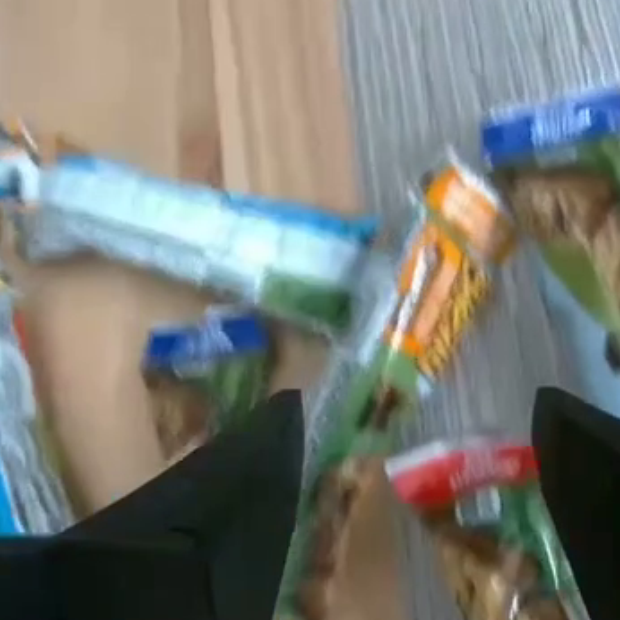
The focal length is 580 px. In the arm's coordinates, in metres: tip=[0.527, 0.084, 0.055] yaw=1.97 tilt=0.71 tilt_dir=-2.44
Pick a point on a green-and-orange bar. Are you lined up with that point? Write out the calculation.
Green-and-orange bar: pixel (398, 337)
Where the gripper would land if it went straight down: (449, 433)
Offset right in the picture: about -0.010 m
Offset up in the picture: about 0.023 m
Picture right, in the arm's axes = (cos(yaw), sin(yaw)) = (cos(1.97), sin(1.97)) = (-0.389, 0.921)
Picture up, in the arm's axes = (-sin(yaw), cos(yaw)) = (-0.921, -0.389)
Move = offset right * picture right + offset up * picture up = -0.010 * (-0.389, 0.921) + 0.023 * (-0.921, -0.389) = (-0.017, -0.018) m
New position = tip + move = (0.527, 0.084) + (-0.017, -0.018) = (0.510, 0.066) m
Distance to move = sqrt((-0.017)^2 + (-0.018)^2) = 0.025 m
Lined up (within 0.02 m)? 0.025 >= 0.02, so no
